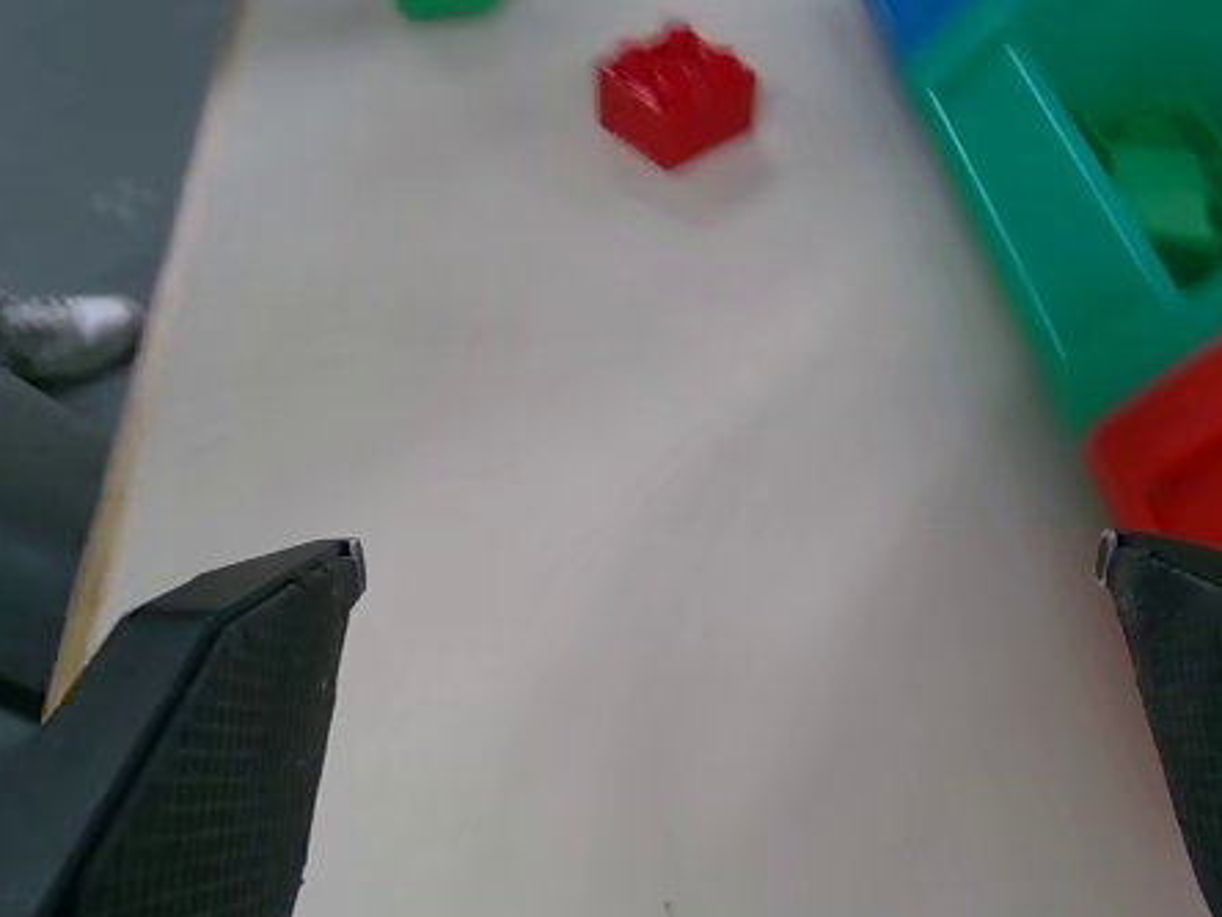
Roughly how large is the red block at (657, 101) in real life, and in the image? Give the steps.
Physical span ≈ 4.1 cm
Edges: (606, 128), (741, 60)
Span in pixels = √((741 − 606)² + (128 − 60)²) = 151 px
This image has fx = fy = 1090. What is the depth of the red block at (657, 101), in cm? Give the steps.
Distance = focal length × physical span ÷ span in pixels = 1090 × 4.1 ÷ 151 = 29.6 cm
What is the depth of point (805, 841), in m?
0.18
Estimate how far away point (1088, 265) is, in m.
0.21
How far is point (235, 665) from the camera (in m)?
0.07
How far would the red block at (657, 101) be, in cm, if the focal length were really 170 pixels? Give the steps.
Distance = focal length × physical span ÷ span in pixels = 170 × 4.1 ÷ 151 = 4.6 cm
